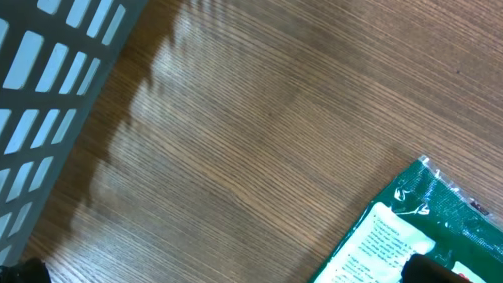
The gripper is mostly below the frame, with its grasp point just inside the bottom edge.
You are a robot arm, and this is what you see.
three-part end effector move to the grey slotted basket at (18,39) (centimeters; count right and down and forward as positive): [-9.3, -5.8, 7.7]
